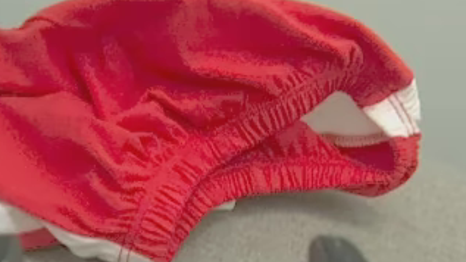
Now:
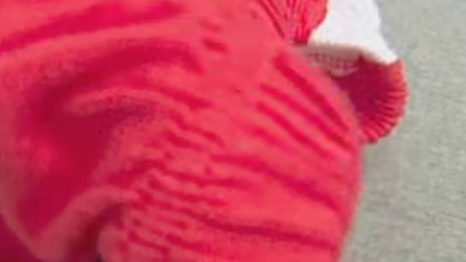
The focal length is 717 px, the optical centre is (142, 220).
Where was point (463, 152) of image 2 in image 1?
[452, 217]
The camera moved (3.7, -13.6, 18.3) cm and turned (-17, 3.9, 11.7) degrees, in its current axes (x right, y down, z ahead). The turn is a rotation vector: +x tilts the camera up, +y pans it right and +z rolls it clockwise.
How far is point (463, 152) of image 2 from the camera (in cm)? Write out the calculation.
Same point in image 1: (452, 217)
Lens distortion: small
With the camera's turn undone = (452, 217) rotated by (17, -3.9, -11.7) degrees = (383, -60)
Parallax in y = -60 - 152 = -212 px
Pixels from centre = -60 - 220 = -280 px
Depth = (focal length * move down - pixels from centre * move ahead) / parallax = (717 * (-13.6) - (-280) * 18.3) / (-212) = (-9751.2 - (-5124)) / (-212) = -4627.2 / (-212) = 21.8 cm
